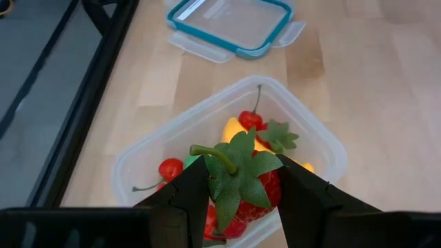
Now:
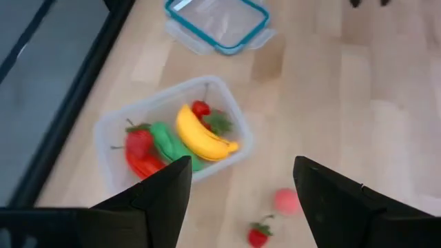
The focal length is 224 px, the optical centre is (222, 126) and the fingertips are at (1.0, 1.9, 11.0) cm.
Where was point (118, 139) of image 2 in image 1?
[140, 179]
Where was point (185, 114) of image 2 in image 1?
[233, 130]
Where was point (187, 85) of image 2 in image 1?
[228, 93]
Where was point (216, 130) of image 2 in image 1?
[279, 149]
